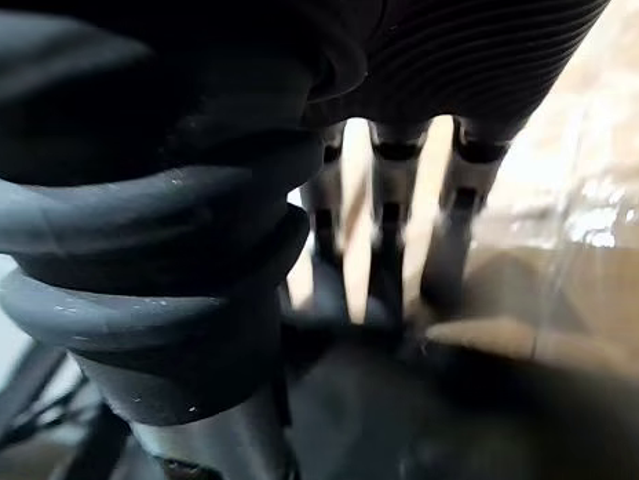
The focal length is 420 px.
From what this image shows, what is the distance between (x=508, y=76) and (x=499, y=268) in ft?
0.374

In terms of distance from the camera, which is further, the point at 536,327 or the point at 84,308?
the point at 536,327

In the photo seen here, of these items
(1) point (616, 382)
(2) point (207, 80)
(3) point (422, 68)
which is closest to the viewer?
(2) point (207, 80)

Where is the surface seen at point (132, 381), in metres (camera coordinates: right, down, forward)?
(-0.032, 0.025, 0.071)

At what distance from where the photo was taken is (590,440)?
0.452ft

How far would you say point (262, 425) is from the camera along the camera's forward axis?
0.086 metres

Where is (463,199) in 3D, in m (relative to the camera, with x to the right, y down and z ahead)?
(0.048, -0.013, 0.142)

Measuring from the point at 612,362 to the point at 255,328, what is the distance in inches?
5.65

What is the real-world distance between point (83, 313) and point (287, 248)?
3.2 cm

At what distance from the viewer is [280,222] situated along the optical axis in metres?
0.071

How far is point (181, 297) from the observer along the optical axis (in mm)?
62

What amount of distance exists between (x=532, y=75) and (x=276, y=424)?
0.093 meters

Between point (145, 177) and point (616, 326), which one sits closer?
point (145, 177)

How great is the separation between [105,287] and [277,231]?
0.027 metres

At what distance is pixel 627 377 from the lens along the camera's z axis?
14.2 centimetres

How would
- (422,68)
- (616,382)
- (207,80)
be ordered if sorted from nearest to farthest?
(207,80), (422,68), (616,382)

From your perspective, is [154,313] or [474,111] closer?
[154,313]

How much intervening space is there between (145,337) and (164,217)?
0.78 inches

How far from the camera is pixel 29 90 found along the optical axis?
4.5 centimetres

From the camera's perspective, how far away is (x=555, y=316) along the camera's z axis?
0.539ft

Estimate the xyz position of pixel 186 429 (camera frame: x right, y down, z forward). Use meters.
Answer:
(-0.026, 0.037, 0.079)

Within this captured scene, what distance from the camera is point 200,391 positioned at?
7.5 cm

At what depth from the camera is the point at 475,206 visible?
0.472ft
